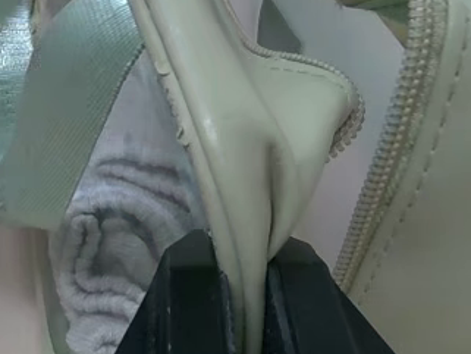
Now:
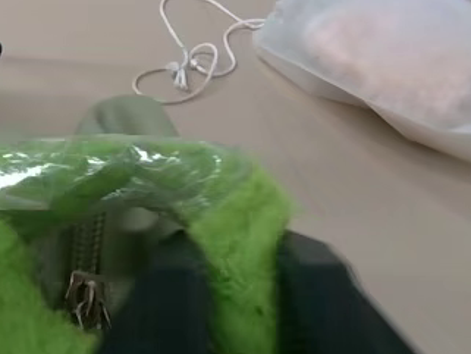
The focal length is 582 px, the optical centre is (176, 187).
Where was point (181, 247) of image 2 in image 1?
on the gripper
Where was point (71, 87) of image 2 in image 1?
out of view
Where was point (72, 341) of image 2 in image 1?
out of view
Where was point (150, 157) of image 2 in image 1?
out of view
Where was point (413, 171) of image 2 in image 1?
out of view
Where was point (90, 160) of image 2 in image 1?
out of view
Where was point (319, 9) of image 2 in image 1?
out of view
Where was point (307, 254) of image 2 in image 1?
on the gripper
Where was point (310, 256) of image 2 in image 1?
on the gripper
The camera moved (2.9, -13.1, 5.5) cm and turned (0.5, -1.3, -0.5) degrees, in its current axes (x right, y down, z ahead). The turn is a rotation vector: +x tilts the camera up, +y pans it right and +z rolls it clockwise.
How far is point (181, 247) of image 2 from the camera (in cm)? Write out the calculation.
Match in image 1: it moves with the camera, so can't triangulate
Estimated depth ≈ 8.5 cm
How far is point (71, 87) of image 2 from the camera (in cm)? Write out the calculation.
Match in image 1: out of view, so can't triangulate
Estimated depth ≈ 38.8 cm
